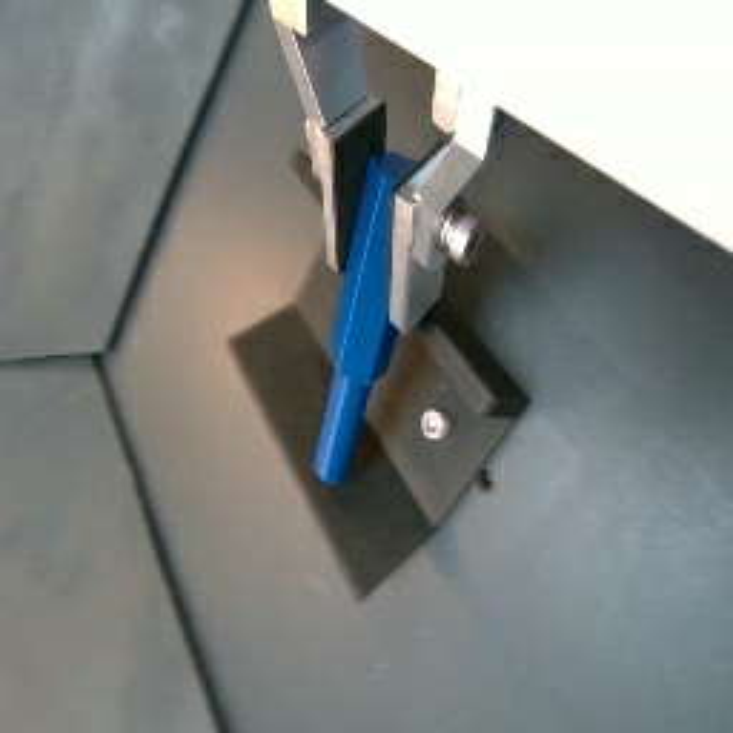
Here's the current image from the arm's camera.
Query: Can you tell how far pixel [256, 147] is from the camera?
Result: Somewhere near 28.6 cm.
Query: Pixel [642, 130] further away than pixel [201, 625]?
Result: no
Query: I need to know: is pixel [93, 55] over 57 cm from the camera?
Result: no
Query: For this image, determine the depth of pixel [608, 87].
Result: The depth is 6.1 cm.
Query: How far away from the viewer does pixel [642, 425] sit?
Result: Approximately 15.8 cm.
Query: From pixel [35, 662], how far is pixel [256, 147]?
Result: My estimate is 28.2 cm.
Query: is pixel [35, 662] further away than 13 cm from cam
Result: yes
